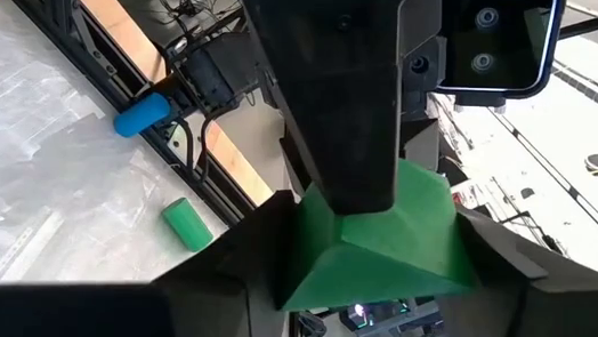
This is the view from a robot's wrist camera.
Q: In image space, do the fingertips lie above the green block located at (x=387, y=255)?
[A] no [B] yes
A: B
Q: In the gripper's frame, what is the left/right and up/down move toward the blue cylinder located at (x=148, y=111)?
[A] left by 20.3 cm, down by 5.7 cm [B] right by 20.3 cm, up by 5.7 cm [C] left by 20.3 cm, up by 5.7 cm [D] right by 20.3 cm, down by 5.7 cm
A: A
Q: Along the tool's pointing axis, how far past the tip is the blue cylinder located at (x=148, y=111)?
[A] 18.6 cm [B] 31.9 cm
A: B
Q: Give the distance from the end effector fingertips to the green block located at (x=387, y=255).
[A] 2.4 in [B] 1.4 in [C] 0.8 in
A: B
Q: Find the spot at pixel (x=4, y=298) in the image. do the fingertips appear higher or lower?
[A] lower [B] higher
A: B
